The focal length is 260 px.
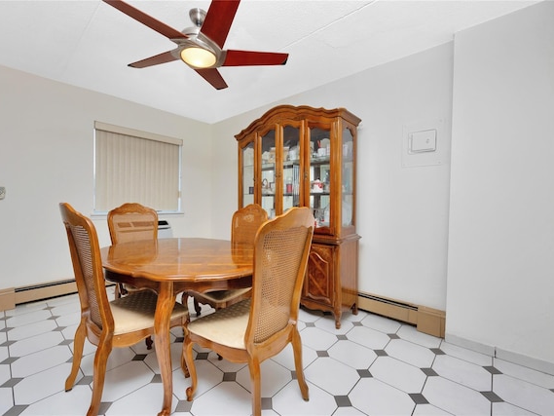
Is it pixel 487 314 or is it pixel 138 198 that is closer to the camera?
pixel 487 314

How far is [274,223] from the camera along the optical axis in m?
1.06

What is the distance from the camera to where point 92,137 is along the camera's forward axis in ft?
10.1

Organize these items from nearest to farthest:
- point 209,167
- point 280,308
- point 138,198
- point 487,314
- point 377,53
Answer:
point 280,308, point 487,314, point 377,53, point 138,198, point 209,167

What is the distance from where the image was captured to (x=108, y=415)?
1287 mm

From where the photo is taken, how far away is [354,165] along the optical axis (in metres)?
2.65

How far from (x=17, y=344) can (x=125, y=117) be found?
2666mm

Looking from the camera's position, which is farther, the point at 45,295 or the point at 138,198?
the point at 138,198

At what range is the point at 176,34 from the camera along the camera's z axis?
1366 millimetres

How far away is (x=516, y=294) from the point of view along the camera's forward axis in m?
1.85

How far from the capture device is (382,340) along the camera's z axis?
7.00ft

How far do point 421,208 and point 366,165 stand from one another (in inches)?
26.1

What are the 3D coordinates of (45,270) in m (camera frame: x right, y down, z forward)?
(-2.60, 0.70, 2.78)

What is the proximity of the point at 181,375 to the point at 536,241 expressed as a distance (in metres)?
2.53

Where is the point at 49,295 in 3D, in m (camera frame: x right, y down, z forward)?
(-2.55, 0.98, 2.78)

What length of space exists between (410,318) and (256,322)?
1.87m

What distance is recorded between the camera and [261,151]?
2.89m

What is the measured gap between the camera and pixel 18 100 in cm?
258

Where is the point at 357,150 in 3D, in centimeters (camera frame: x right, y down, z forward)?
(85, -61, 272)

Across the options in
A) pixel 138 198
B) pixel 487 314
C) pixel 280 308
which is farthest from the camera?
pixel 138 198

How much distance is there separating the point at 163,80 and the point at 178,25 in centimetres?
105

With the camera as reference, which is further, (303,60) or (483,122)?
(303,60)

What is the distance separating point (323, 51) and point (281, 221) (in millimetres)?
1980
